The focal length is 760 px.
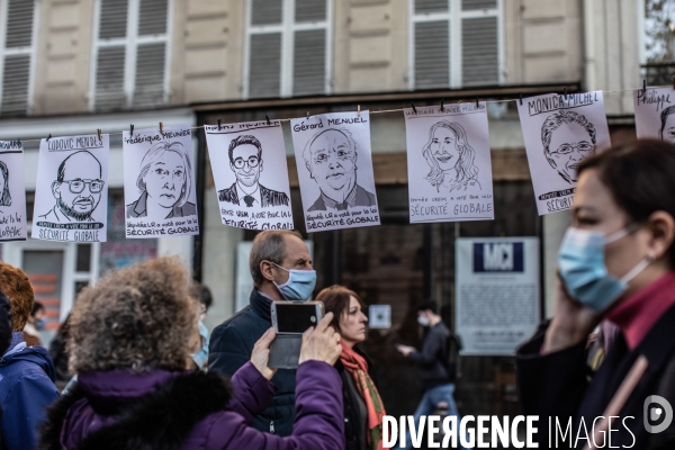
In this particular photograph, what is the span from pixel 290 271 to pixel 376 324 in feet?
21.9

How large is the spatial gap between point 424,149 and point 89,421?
2763 millimetres

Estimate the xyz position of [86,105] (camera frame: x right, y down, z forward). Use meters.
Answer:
(-3.83, -1.83, 11.53)

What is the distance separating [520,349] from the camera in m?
2.06

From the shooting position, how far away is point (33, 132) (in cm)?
1157

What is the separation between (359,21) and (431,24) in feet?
3.30

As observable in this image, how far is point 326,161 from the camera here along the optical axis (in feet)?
14.7

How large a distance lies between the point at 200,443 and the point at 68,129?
10.2 m

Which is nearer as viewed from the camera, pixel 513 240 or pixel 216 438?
pixel 216 438

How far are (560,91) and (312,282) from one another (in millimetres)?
6773

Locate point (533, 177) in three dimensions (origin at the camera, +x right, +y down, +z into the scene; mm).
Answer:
(1106, -269, 4262)

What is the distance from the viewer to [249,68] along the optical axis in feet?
36.2

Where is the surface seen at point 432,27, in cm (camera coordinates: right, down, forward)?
(133, -276, 1057)

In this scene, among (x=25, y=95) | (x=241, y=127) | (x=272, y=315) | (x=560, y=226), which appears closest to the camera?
(x=272, y=315)

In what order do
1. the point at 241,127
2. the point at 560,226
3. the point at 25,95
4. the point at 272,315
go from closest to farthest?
1. the point at 272,315
2. the point at 241,127
3. the point at 560,226
4. the point at 25,95

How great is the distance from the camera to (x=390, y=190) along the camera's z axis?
1047 centimetres

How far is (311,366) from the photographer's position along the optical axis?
2430 mm

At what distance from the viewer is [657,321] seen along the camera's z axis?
66.0 inches

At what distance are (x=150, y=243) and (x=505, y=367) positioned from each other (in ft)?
17.8

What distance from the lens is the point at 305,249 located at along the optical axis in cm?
397

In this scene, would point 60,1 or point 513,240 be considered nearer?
point 513,240

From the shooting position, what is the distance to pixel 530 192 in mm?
10047

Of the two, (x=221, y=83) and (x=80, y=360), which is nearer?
(x=80, y=360)
